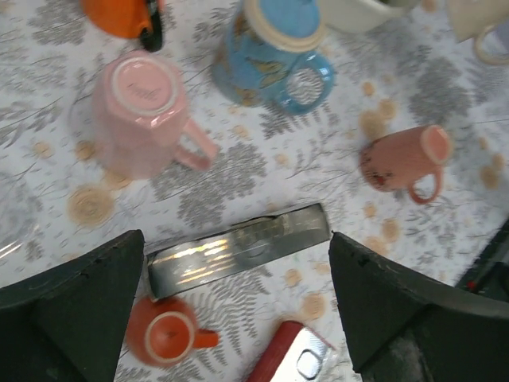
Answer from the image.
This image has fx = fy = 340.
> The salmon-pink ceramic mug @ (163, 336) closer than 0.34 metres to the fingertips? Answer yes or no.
yes
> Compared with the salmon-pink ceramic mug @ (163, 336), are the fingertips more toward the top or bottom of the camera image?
top
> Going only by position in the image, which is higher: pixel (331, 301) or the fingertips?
the fingertips
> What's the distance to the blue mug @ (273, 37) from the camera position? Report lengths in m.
0.297 metres
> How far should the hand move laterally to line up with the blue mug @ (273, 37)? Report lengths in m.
right 0.032 metres
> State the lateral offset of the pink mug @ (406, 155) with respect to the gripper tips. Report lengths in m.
right 0.190 metres
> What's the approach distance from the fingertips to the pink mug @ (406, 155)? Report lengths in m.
0.197 metres
